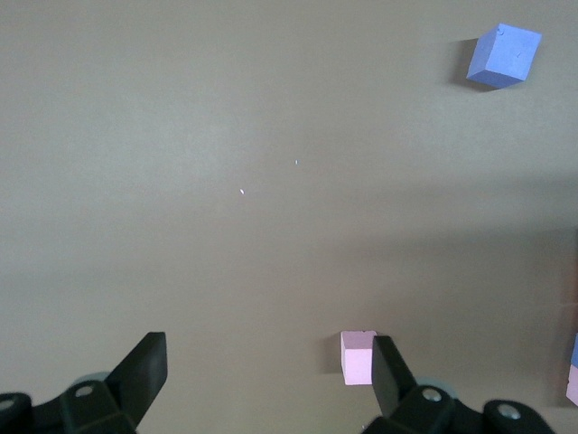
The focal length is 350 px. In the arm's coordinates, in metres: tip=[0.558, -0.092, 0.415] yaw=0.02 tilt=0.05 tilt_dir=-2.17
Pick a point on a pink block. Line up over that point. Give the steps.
Pink block: at (356, 344)
Going straight down, the gripper lands at: (292, 226)
Error right in the image ≈ 0.101 m
Error up in the image ≈ -0.192 m
Image right, in the arm's axes = (cos(yaw), sin(yaw)) = (cos(0.02), sin(0.02)) = (1.000, 0.020)
Image up, in the arm's axes = (-sin(yaw), cos(yaw)) = (-0.020, 1.000)
Move = error right · image right + error up · image up = 0.101 · (1.000, 0.020) + (-0.192) · (-0.020, 1.000) = (0.105, -0.190) m
Target = tip + move = (0.558, -0.092) + (0.105, -0.190) = (0.663, -0.282) m
Distance to move = √(0.105² + (-0.190)²) = 0.217 m
Already lined up (within 0.02 m)? 0.217 ≥ 0.02, so no
